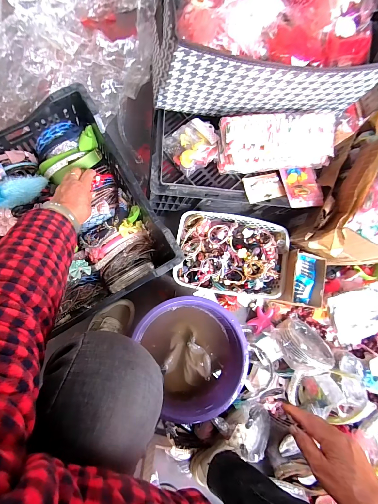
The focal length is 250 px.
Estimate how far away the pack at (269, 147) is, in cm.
50.8
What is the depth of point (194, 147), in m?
0.506
